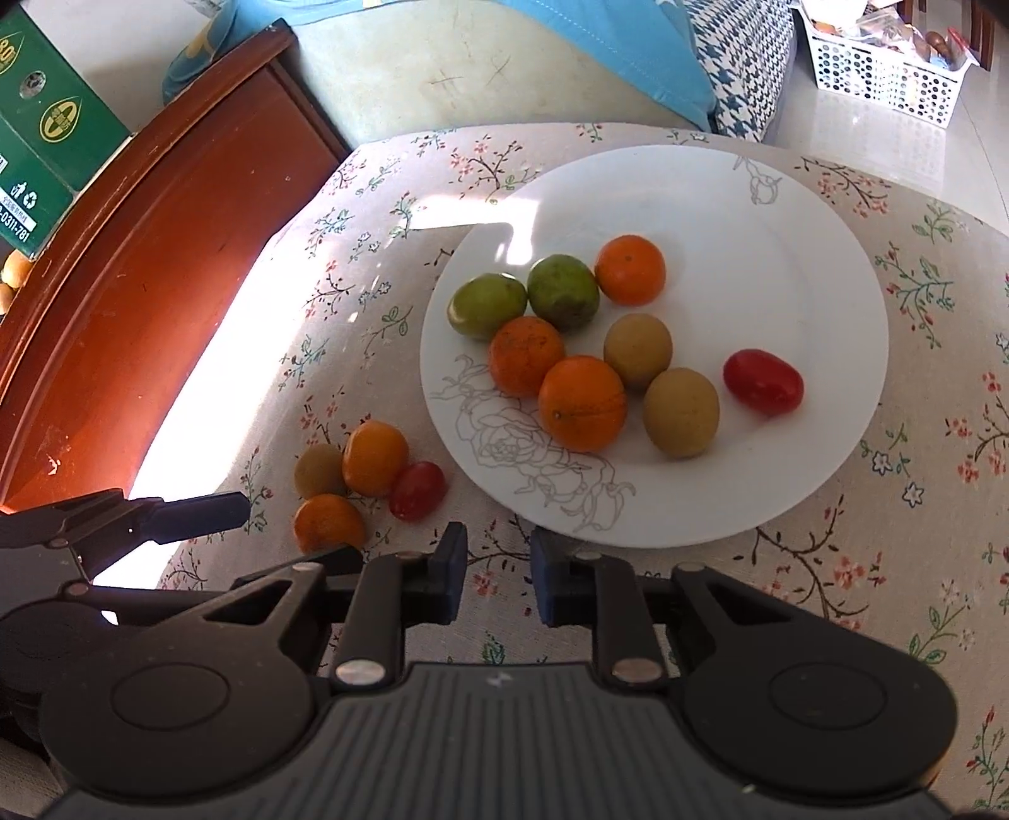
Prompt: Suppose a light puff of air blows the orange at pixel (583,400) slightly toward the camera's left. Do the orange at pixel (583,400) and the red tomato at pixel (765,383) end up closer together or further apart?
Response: further apart

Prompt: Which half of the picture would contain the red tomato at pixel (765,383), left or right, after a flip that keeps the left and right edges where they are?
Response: right

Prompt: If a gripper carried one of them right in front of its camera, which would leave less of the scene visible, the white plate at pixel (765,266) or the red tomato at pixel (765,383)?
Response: the white plate

